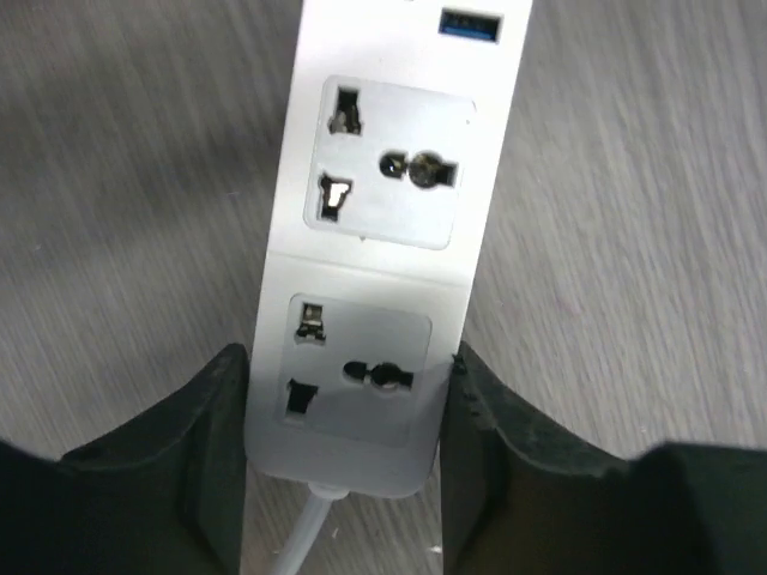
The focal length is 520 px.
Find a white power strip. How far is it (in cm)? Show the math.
Position in the image: (405, 65)
Edges: (272, 214), (478, 253)
Apparent size = sqrt((478 - 272)^2 + (253 - 214)^2) = 210 px
True size: about 4.4 cm
Distance from the camera = focal length * true size / apparent size = 520 * 4.4 / 210 = 10.9 cm
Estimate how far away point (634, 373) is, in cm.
15.1
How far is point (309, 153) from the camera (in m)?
0.106
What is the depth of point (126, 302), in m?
0.162
